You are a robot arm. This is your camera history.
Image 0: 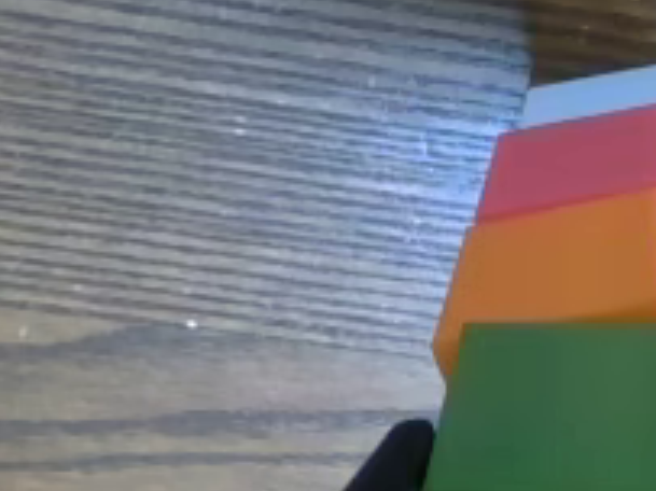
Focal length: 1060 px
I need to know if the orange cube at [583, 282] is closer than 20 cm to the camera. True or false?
true
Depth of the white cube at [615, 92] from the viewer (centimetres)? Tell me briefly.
Depth: 15.8 cm.
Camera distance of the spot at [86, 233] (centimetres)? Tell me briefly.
Roughly 20.5 cm.
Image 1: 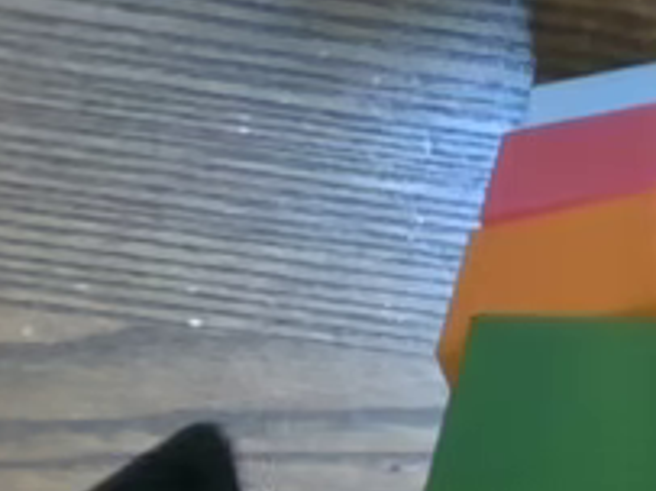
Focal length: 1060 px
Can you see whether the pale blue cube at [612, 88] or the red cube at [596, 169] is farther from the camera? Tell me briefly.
The pale blue cube.
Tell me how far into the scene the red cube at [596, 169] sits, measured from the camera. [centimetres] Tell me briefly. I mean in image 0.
Approximately 13.0 cm.
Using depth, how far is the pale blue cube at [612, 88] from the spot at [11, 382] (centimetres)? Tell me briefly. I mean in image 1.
The distance is about 13.1 cm.
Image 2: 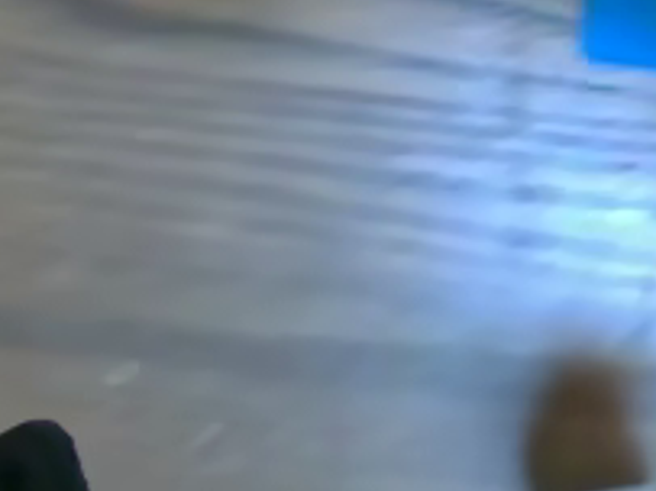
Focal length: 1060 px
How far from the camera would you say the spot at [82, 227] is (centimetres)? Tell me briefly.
It's roughly 21.1 cm from the lens.
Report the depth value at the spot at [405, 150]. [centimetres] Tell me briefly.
The spot at [405, 150] sits about 18.8 cm away.
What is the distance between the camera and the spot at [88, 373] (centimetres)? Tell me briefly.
22.4 cm.
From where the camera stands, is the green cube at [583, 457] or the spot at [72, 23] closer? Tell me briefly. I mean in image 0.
That would be the green cube at [583, 457].
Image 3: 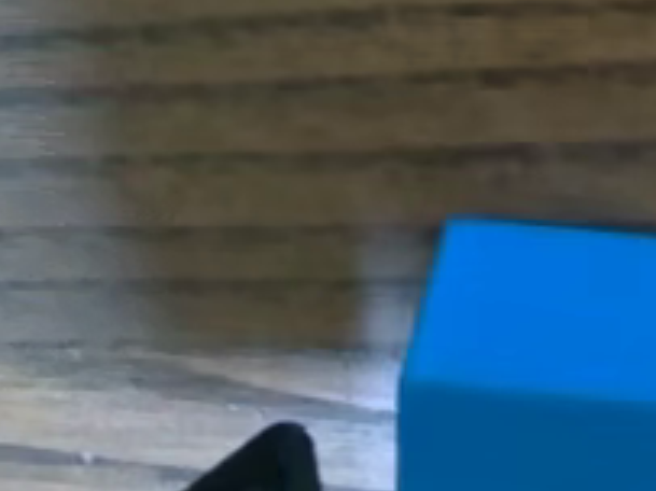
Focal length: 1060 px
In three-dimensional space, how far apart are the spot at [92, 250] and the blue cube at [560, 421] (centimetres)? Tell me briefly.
5.6 cm or so.
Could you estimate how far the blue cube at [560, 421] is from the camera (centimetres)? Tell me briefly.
Depth: 8.2 cm.
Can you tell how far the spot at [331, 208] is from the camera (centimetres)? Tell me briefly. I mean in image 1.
That's 19.1 cm.
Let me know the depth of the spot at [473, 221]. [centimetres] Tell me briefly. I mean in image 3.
Maybe 10.4 cm.
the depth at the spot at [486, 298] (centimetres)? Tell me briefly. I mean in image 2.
I'd say 19.7 cm.
